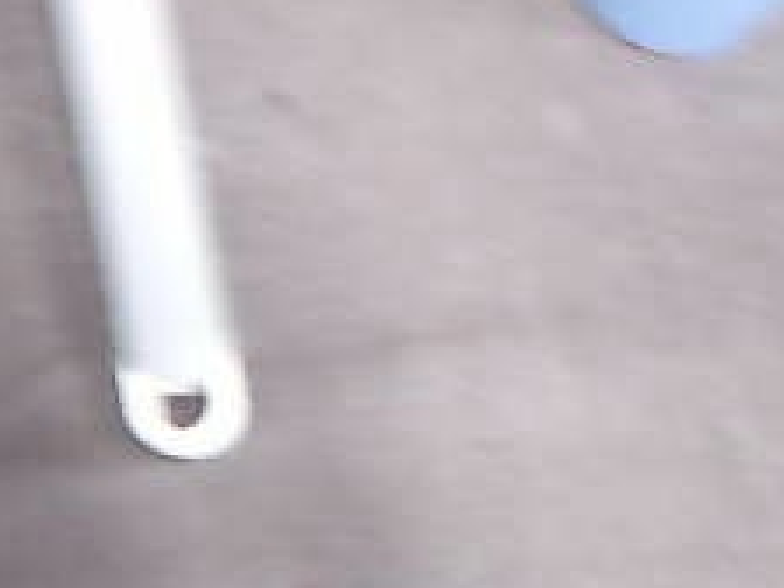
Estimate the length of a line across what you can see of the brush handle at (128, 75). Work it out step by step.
Real size ≈ 2.2 cm
Edges: (66, 88), (180, 66)
Size in the image = √((180 - 66)² + (88 - 66)²) = 116 px
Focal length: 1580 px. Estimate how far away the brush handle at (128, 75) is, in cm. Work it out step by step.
Depth = focal length · real size / size in the image = 1580 · 2.2 / 116 = 30.0 cm
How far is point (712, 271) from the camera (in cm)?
36.2
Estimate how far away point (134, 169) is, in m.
0.303
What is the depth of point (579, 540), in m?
0.320
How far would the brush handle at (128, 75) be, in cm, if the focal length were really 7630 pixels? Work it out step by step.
Depth = focal length · real size / size in the image = 7630 · 2.2 / 116 = 144.7 cm
